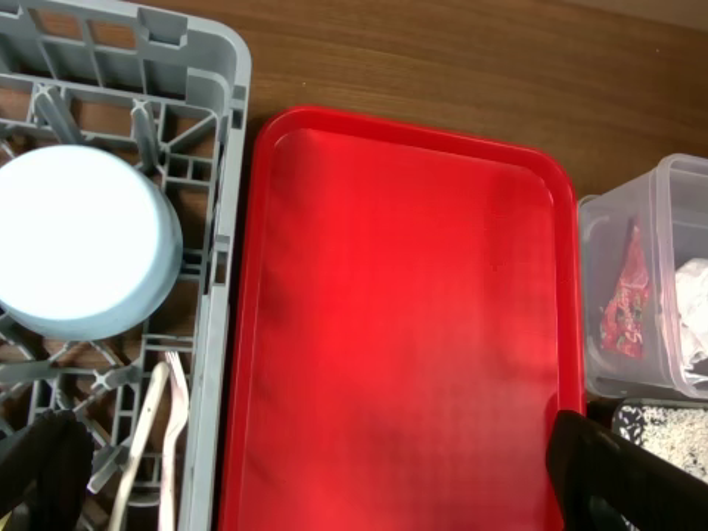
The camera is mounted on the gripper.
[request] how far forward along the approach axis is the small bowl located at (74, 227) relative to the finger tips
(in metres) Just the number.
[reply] 0.167
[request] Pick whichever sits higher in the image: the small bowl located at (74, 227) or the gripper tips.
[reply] the small bowl located at (74, 227)
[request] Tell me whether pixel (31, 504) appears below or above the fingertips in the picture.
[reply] below
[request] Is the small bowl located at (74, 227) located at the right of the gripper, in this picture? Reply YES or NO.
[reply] NO
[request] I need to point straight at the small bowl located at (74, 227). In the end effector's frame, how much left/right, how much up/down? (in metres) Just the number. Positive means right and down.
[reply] [-0.131, 0.021]
